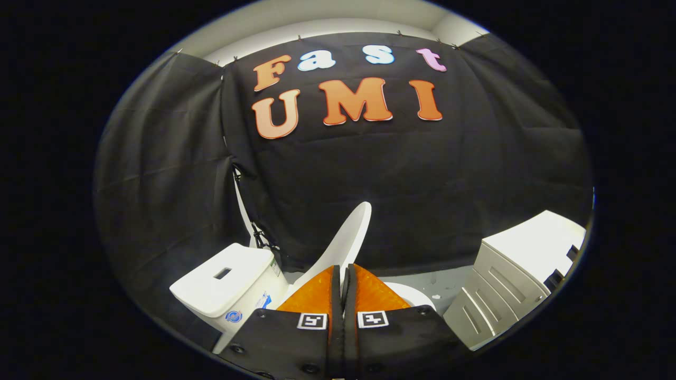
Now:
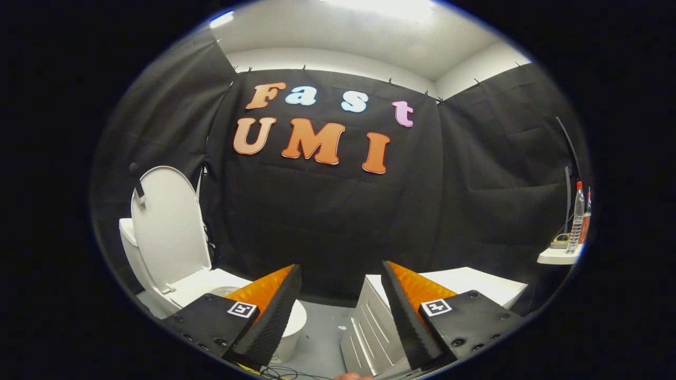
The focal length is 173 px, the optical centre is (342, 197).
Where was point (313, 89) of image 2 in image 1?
[326, 52]
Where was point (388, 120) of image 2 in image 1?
[421, 67]
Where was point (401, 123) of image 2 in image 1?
[435, 68]
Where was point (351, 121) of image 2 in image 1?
[386, 72]
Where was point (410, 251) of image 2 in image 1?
[484, 200]
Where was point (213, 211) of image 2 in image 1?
[264, 211]
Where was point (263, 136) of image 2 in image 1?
[293, 111]
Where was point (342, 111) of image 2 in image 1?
[371, 65]
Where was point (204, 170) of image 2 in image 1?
[236, 172]
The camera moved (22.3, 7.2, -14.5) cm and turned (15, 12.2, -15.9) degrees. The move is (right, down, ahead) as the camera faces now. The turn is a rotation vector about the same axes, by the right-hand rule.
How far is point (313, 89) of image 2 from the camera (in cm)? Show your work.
Match in image 1: (326, 52)
Lens distortion: too large to triangulate
Depth by eye ≈ 123.5 cm
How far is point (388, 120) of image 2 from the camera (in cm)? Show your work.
Match in image 1: (421, 67)
Lens distortion: too large to triangulate
Depth by eye ≈ 127.3 cm
